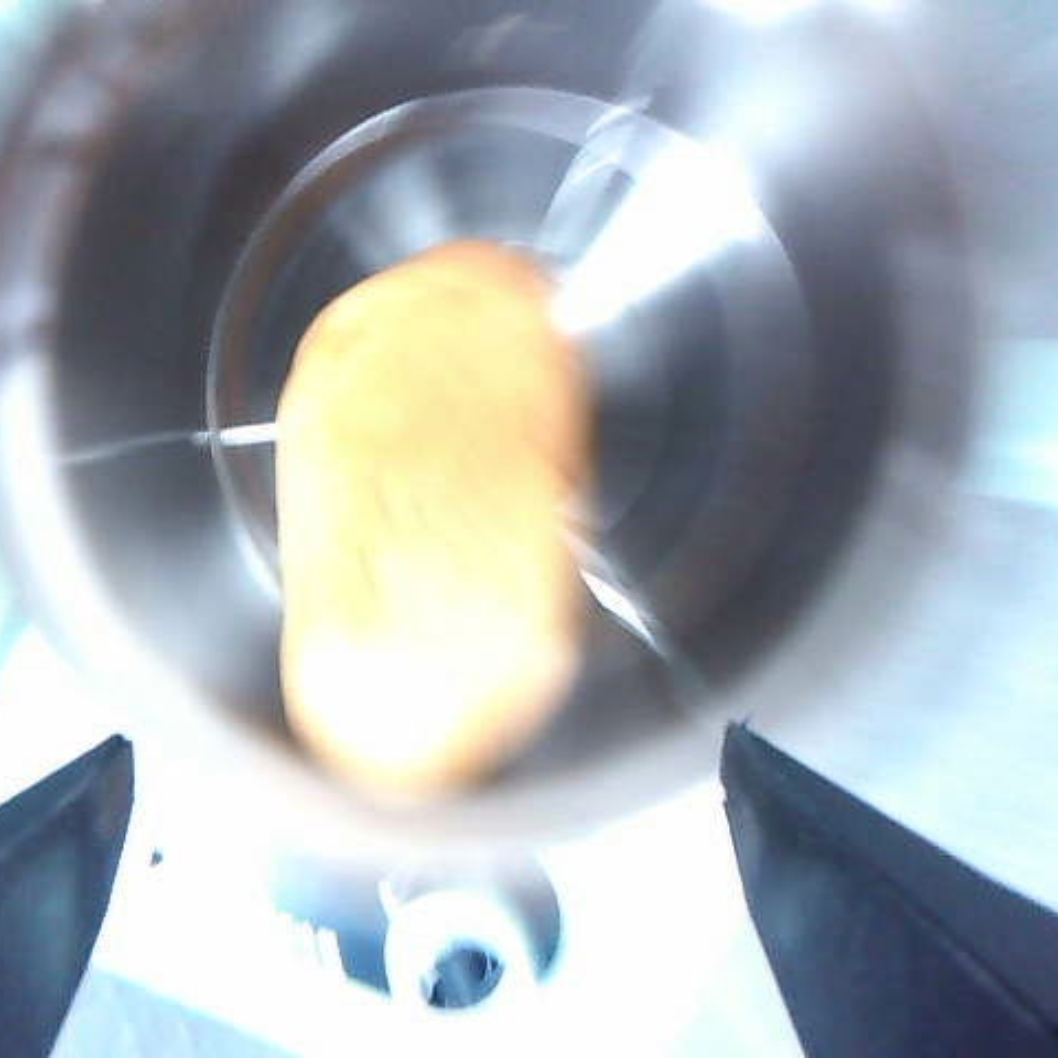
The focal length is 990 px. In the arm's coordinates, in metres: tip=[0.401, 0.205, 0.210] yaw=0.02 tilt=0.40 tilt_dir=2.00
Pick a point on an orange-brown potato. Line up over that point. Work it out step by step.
Orange-brown potato: pixel (437, 406)
Spot straight below the gripper: (480, 691)
Gap right in the image ≈ -0.007 m
Gap up in the image ≈ 0.050 m
Image right, in the arm's axes = (cos(yaw), sin(yaw)) = (cos(0.02), sin(0.02)) = (1.000, 0.020)
Image up, in the arm's axes = (-sin(yaw), cos(yaw)) = (-0.020, 1.000)
Move = gap right * image right + gap up * image up = -0.007 * (1.000, 0.020) + 0.050 * (-0.020, 1.000) = (-0.008, 0.050) m
Goal = tip + move = (0.401, 0.205) + (-0.008, 0.050) = (0.393, 0.255) m
Length of the move = sqrt((-0.008)^2 + 0.050^2) = 0.051 m
Lined up to begin with (within 0.02 m)? 0.051 >= 0.02, so no
